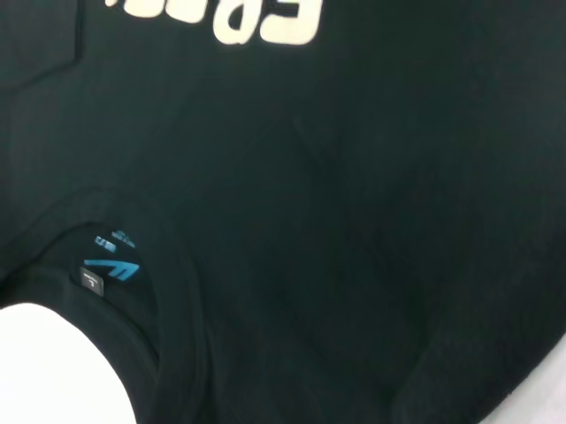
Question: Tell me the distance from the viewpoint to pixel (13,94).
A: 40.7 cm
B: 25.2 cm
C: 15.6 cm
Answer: A

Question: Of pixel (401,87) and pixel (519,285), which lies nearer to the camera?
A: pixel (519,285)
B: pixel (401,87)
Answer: A

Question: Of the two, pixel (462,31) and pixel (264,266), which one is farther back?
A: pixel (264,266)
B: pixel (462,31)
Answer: A

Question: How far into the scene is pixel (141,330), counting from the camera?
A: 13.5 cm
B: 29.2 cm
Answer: B

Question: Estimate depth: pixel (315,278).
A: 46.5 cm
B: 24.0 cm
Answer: B

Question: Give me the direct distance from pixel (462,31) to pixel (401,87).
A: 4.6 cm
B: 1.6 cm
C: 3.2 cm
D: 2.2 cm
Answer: C

